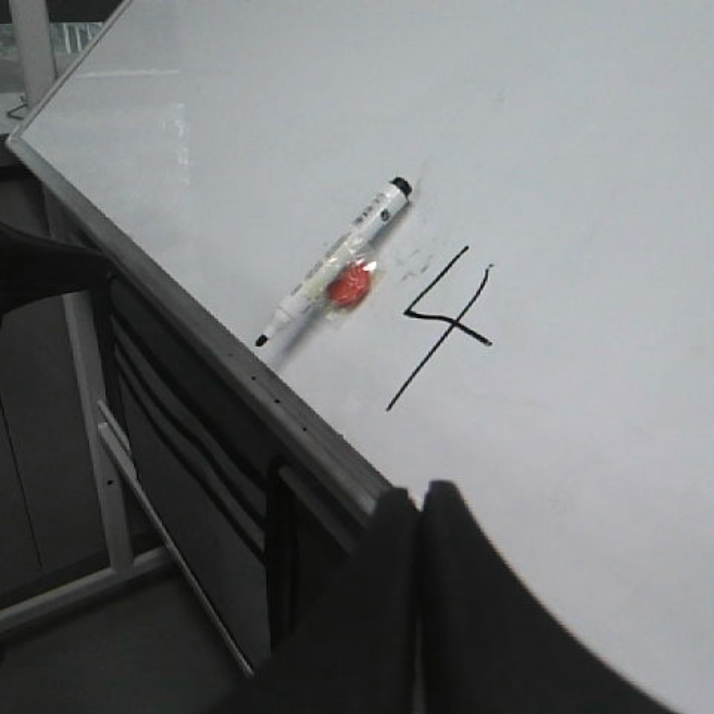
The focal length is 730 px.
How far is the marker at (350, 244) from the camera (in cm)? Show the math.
True size ≈ 12.9 cm
Edges: (260, 345), (407, 182)
Apparent size = √((407 - 260)² + (345 - 182)²) = 219 px
Distance = focal length · true size / apparent size = 730 · 12.9 / 219 = 43.0 cm
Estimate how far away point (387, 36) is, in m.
0.537
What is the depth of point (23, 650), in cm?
123.9
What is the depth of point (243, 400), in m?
0.459
